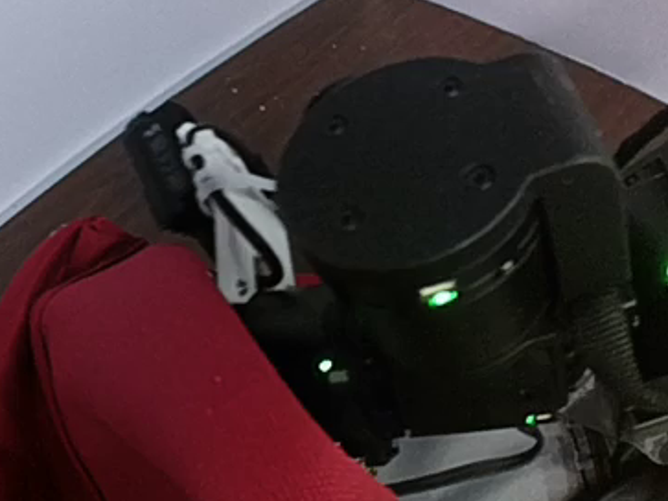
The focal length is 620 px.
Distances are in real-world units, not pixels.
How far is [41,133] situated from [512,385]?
0.555 meters

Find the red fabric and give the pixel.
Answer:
(254, 481)

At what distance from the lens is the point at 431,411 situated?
0.576 ft

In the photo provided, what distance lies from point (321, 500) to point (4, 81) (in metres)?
0.560

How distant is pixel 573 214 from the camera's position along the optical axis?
0.384 ft

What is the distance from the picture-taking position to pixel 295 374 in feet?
0.615

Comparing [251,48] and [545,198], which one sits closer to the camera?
[545,198]

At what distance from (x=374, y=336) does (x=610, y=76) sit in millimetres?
593

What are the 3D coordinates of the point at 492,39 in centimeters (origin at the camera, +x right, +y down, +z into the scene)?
(18.2, -23.7, 66.2)

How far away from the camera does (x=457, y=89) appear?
0.422 feet

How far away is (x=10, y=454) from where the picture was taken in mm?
163

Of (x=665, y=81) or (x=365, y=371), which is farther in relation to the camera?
(x=665, y=81)

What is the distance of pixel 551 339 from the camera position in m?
0.150

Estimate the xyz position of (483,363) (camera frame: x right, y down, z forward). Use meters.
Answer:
(0.035, 0.027, 0.141)

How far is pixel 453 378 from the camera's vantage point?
0.148 meters

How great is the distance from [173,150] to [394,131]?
0.130 meters

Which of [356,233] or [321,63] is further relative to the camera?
[321,63]

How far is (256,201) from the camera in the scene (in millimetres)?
240
